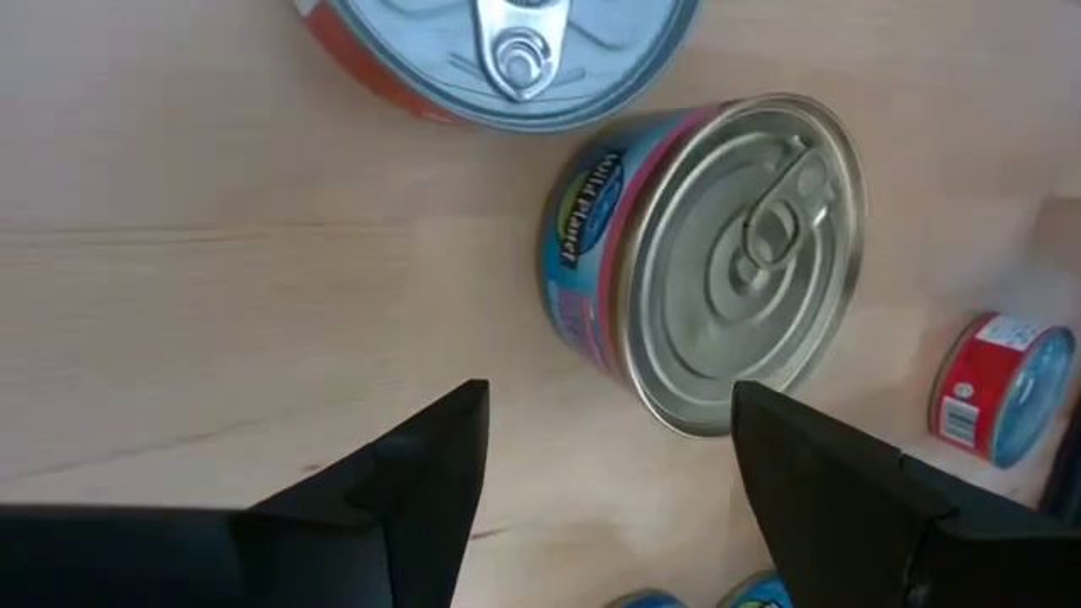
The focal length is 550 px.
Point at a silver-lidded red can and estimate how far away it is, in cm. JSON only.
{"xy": [509, 53], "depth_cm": 9.8}
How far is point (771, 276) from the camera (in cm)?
13.3
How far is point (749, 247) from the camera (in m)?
0.124
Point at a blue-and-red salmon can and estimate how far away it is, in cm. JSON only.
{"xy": [710, 254], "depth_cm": 11.8}
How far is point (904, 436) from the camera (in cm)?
29.4
